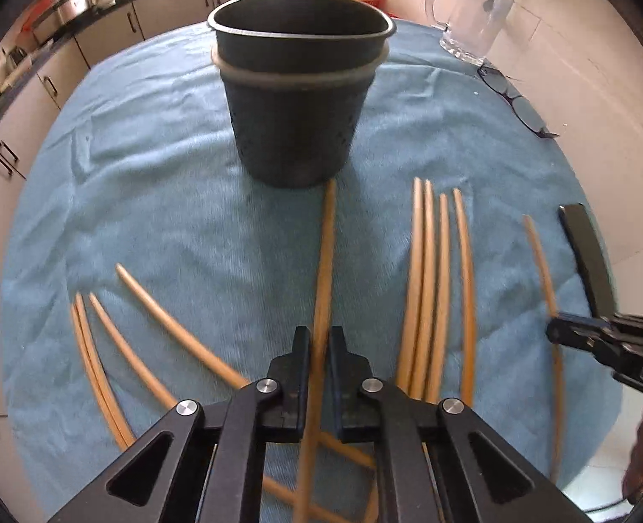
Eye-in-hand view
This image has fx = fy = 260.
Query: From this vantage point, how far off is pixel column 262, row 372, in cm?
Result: approx. 12.1 cm
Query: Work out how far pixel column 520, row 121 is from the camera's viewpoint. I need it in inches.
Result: approx. 8.9 in
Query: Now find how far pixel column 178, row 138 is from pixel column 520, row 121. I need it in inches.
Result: approx. 15.0 in
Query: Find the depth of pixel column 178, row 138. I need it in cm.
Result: approx. 16.4 cm
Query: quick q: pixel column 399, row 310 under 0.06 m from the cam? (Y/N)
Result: N
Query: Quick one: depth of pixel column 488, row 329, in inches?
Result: approx. 5.4 in
